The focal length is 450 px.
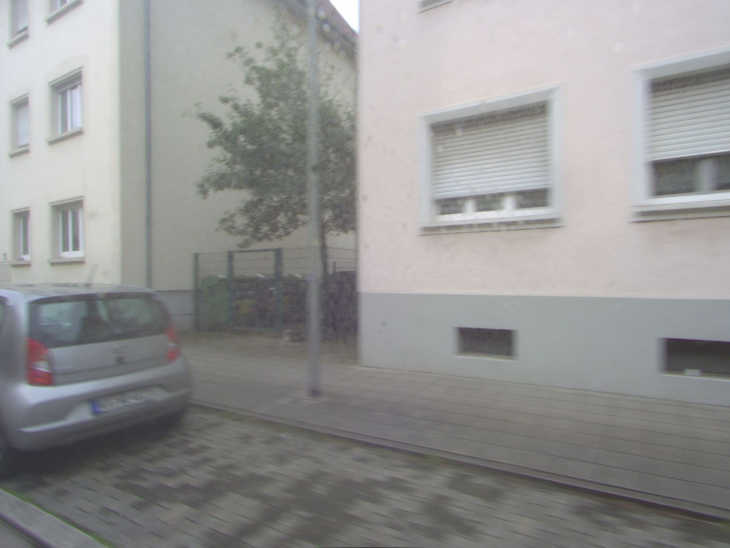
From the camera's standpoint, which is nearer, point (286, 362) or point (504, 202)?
point (504, 202)

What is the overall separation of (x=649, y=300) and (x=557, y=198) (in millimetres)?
1516

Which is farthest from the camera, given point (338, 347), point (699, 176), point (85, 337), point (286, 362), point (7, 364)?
point (338, 347)

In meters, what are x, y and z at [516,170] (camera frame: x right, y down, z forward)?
(2.01, -1.31, 5.94)

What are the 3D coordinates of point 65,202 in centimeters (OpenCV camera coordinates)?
(-775, -176, 1171)

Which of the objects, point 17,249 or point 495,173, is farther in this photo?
point 17,249

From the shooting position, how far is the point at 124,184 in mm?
10365

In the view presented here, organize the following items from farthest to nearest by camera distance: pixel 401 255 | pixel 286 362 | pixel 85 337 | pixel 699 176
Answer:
pixel 286 362 > pixel 401 255 > pixel 699 176 > pixel 85 337

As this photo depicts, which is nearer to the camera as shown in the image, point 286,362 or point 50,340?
point 50,340

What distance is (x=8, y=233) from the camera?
44.5 ft

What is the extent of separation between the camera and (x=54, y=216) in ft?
39.6

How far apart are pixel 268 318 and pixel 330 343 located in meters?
3.79

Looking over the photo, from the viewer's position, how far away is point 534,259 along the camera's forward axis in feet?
18.4

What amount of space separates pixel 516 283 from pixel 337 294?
6.10 metres

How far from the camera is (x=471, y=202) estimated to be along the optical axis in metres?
6.30

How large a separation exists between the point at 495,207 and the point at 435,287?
4.42ft

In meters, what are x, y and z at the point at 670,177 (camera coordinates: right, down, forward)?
(3.47, -1.05, 5.08)

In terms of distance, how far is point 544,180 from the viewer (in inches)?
226

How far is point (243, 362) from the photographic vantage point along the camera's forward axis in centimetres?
744

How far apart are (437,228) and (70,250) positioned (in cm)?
1096

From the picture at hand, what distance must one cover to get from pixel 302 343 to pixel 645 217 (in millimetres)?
6570

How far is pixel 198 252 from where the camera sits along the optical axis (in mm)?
12017

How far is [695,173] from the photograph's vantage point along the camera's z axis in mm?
4986
